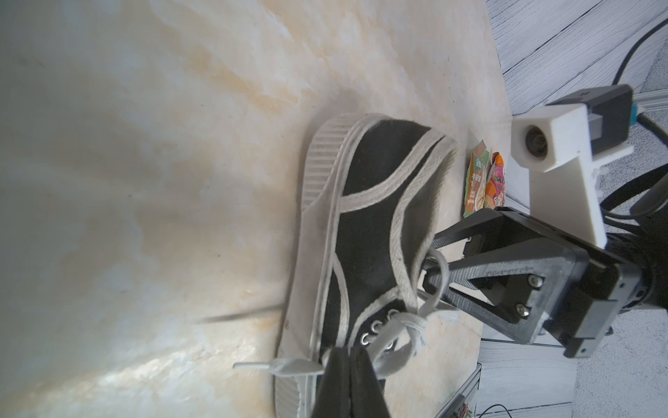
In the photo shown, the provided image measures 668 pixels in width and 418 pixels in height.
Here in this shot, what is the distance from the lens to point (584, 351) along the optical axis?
0.138 m

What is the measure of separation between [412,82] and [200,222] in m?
0.241

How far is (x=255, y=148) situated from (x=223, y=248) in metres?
0.054

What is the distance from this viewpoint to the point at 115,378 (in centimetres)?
9.8

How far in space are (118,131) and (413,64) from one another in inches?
10.10

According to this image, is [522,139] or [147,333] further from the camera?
[522,139]

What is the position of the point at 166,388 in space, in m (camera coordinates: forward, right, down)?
(0.112, -0.085, 0.075)

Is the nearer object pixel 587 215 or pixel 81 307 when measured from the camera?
pixel 81 307

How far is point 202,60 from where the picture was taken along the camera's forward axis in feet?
0.356

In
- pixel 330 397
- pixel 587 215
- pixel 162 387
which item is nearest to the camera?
pixel 330 397

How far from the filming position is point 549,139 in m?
0.124

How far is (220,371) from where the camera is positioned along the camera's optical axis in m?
0.130

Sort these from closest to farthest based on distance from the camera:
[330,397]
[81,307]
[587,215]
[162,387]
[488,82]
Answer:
[330,397] < [81,307] < [162,387] < [587,215] < [488,82]

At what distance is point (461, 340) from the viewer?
1.707 feet

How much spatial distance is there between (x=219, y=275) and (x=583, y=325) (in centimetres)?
20.3

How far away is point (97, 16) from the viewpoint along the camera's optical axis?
8.4 cm

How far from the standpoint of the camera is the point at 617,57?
486 mm

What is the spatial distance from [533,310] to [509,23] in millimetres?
558

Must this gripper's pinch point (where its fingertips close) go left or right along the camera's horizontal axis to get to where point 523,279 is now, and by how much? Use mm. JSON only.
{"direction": "right", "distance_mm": 110}

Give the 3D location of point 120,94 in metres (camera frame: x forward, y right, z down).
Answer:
(0.090, -0.086, -0.046)

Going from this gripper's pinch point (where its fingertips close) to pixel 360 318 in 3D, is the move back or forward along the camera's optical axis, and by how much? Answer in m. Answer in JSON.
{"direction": "forward", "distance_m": 0.035}

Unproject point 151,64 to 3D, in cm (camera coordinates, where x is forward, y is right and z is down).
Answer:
(9.6, -7.8, -6.0)

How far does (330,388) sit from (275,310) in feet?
0.310

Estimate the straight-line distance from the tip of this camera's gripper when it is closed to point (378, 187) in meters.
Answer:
0.077

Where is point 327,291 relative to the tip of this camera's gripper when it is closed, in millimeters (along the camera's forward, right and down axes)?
(30, -8, -15)

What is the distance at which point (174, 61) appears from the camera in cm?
10.1

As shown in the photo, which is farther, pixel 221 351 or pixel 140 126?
pixel 221 351
